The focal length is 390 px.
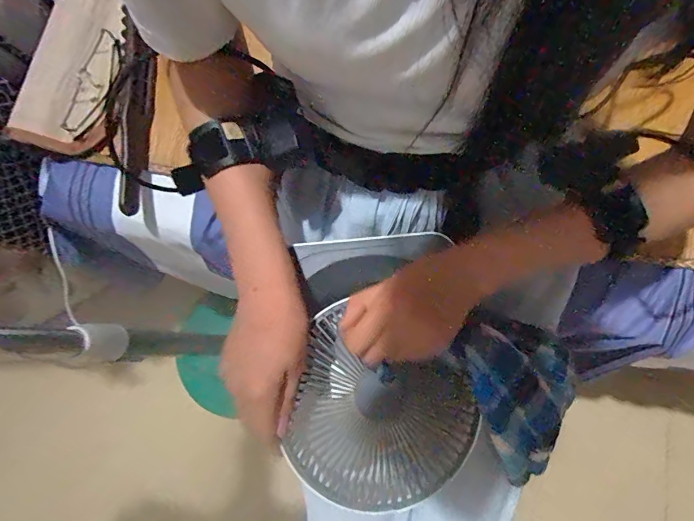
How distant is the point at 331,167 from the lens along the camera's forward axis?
34.9 centimetres

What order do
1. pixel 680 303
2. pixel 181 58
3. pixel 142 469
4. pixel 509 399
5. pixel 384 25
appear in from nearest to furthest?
pixel 384 25 → pixel 181 58 → pixel 509 399 → pixel 680 303 → pixel 142 469

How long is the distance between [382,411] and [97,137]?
0.459 metres

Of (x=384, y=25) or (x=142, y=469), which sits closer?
(x=384, y=25)

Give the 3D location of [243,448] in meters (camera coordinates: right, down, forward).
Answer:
(-0.218, 0.405, 0.882)

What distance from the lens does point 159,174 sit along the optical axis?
49.5 cm

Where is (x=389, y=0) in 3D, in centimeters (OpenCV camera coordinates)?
(2.2, -12.9, 19.4)

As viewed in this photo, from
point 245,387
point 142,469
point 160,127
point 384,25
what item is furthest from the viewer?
point 142,469

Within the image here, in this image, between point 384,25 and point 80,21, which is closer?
point 384,25

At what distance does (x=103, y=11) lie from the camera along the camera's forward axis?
1.743 ft

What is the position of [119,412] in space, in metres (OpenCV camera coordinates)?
(-0.447, 0.302, 0.841)

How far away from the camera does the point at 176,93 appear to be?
50.2 cm

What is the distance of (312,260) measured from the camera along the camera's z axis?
0.341 meters

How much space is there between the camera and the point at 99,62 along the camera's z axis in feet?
1.678

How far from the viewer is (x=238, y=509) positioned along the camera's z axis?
0.861 meters

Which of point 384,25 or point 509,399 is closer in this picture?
point 384,25

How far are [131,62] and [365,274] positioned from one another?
37.4 cm

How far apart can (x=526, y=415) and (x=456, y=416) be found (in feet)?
0.195

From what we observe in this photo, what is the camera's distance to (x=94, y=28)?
1.721 feet

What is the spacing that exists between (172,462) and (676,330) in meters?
0.928

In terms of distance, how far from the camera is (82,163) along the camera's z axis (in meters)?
0.510

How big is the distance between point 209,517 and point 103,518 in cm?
19.3

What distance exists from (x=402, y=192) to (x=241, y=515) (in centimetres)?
82.8
